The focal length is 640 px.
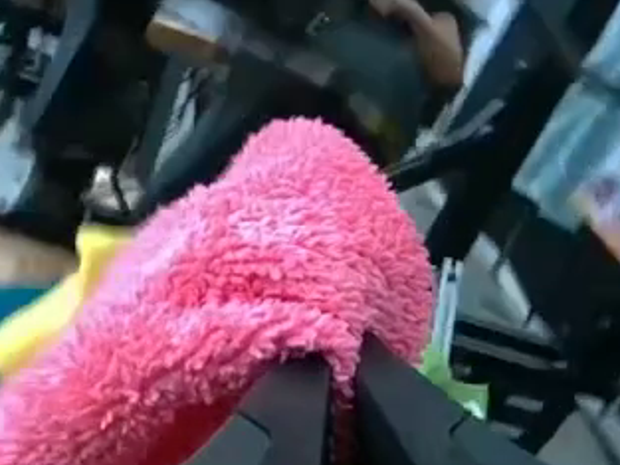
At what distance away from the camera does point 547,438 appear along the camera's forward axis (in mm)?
755

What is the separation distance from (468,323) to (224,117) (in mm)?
563

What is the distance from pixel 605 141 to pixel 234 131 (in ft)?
9.87

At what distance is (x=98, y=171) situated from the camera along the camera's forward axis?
0.57 meters

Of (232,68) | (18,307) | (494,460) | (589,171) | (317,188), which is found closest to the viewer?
(494,460)

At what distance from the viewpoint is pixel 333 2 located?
228 mm

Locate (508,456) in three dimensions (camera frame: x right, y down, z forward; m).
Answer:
(0.020, 0.023, 0.066)

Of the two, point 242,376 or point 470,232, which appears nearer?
point 242,376

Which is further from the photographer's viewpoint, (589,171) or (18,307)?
(589,171)

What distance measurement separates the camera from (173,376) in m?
0.09

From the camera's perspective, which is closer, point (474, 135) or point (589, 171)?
point (474, 135)

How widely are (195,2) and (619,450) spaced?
2.44 meters

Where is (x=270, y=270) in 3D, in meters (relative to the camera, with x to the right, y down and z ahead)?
(-0.006, 0.006, 0.099)

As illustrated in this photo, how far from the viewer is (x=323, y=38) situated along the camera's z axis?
21.8 centimetres

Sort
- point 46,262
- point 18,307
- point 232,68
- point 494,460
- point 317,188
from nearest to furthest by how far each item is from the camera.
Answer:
point 494,460, point 317,188, point 232,68, point 18,307, point 46,262

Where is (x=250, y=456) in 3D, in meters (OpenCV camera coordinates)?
(-0.006, 0.022, 0.063)

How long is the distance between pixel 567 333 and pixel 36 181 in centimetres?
59.2

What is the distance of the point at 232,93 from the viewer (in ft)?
0.73

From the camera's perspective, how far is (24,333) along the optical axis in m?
0.34

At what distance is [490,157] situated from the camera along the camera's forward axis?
1.928ft

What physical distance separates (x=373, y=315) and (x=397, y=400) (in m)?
0.03

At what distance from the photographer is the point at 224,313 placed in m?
0.09

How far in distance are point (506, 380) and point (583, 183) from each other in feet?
8.12
